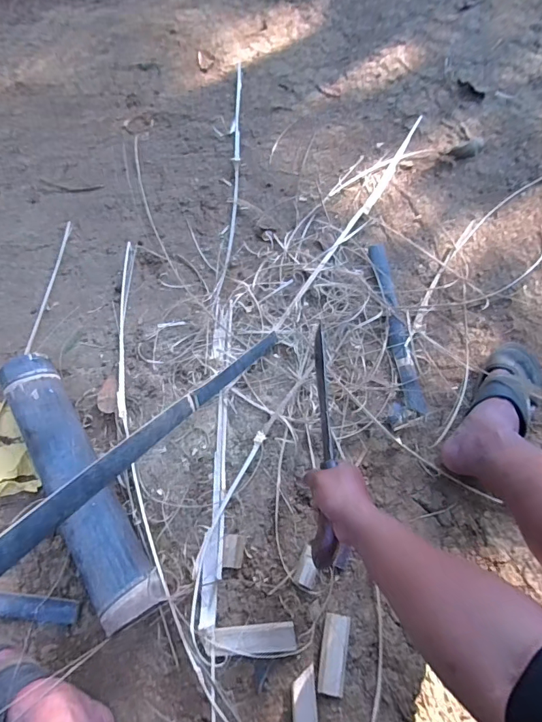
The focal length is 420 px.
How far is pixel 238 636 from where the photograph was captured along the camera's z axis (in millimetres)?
631

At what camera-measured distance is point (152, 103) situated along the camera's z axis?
1157mm

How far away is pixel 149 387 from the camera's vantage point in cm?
80.3

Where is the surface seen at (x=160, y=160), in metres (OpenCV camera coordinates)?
(-0.278, -0.505, 1.058)

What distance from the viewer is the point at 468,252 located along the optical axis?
3.027 feet

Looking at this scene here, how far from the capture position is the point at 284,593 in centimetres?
65.7

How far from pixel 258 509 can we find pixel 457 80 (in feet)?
4.105

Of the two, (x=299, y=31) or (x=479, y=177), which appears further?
(x=299, y=31)

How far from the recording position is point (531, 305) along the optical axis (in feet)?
2.798

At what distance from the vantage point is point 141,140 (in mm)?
1086

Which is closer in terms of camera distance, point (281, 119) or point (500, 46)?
point (281, 119)

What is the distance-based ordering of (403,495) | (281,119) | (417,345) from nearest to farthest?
1. (403,495)
2. (417,345)
3. (281,119)

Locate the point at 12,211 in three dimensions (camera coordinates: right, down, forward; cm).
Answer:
(-62.0, -36.0, 100.6)

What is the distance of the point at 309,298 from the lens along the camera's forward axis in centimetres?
86.0

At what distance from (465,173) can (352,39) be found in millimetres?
599

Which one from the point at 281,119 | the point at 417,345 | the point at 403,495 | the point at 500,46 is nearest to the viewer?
the point at 403,495

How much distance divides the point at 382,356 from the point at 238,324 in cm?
29.1

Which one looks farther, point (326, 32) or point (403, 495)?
point (326, 32)

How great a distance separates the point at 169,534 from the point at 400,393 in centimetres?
47.5

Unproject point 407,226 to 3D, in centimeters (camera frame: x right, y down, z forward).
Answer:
(31.3, -31.0, 96.3)

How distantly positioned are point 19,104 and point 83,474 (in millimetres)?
1251

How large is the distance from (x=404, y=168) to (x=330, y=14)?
0.676 metres

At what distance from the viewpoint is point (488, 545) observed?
67.4 cm
